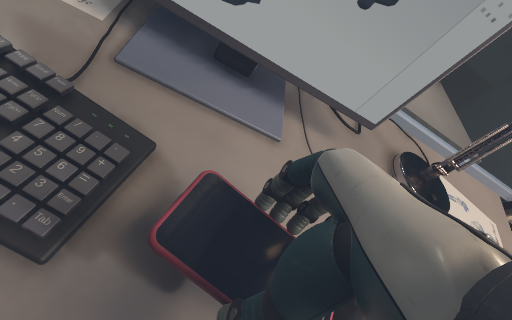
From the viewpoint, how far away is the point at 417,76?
0.327 metres

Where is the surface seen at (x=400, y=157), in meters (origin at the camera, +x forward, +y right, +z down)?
(0.520, 0.299, -0.005)

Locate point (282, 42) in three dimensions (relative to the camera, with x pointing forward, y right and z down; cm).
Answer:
(31.0, 3.3, -14.5)

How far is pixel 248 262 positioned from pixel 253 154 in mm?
189

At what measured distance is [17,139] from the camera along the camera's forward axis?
7.72 inches

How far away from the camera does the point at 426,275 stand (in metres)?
0.063

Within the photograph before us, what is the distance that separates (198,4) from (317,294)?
31.1cm

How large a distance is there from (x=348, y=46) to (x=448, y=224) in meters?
0.287

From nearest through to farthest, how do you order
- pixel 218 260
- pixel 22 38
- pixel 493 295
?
pixel 493 295
pixel 218 260
pixel 22 38

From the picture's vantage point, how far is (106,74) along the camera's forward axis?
295mm

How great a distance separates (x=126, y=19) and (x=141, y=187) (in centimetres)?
26.0

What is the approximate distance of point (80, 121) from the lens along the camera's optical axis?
0.742ft

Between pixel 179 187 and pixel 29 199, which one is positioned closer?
pixel 29 199

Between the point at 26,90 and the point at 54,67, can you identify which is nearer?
the point at 26,90

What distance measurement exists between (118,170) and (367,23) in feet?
1.005

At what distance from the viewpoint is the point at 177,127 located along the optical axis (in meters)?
0.307

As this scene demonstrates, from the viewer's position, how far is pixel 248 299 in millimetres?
132

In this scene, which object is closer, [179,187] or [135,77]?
[179,187]

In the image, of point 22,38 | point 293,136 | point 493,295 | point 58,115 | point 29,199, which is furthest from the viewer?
point 293,136

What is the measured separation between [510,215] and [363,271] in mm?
1227

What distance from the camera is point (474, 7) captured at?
0.264 m

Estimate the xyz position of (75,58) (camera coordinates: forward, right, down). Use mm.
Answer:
(285, -204, -115)

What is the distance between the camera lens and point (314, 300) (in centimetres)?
9.4
